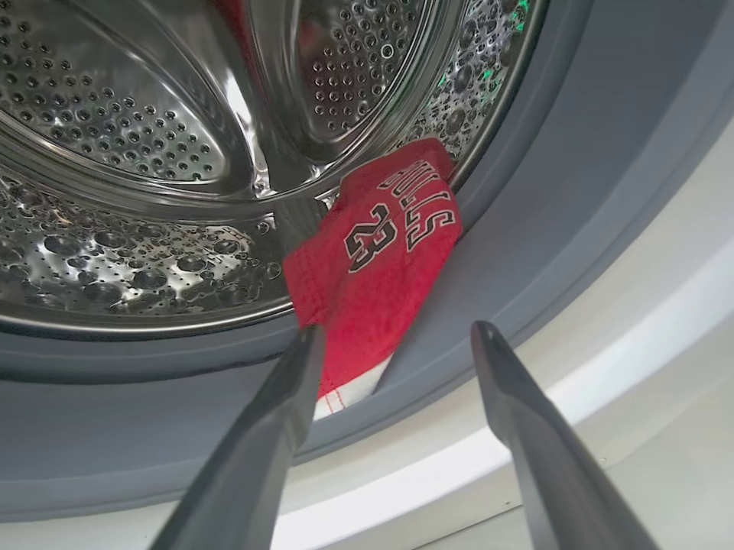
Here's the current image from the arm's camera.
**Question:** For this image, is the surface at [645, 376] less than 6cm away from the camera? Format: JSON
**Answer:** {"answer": false}

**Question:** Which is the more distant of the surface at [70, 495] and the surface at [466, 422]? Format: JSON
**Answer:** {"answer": "surface at [466, 422]"}

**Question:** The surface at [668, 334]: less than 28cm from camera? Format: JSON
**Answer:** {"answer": true}

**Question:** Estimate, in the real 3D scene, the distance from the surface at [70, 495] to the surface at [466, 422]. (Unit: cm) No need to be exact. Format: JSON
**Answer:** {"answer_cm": 15}

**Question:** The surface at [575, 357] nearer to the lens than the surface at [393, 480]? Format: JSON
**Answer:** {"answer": true}

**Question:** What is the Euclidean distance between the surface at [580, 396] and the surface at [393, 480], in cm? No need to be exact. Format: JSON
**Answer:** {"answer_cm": 9}

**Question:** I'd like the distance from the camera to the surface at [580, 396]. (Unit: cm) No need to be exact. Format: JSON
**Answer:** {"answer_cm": 15}

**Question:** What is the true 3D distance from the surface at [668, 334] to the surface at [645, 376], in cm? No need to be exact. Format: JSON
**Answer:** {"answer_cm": 2}

